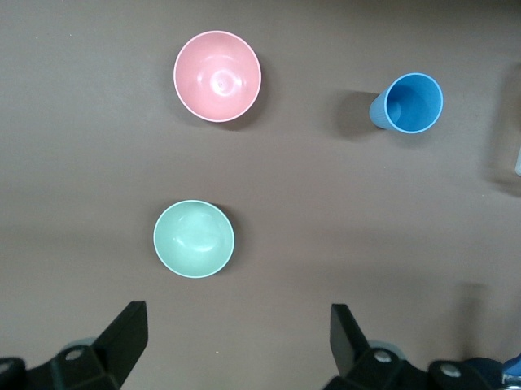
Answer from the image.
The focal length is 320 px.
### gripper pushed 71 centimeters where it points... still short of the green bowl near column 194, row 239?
no

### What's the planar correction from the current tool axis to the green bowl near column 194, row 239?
left by 11.0 centimeters, down by 6.6 centimeters

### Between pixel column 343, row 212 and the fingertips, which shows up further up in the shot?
pixel column 343, row 212

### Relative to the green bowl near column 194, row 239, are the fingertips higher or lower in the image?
lower

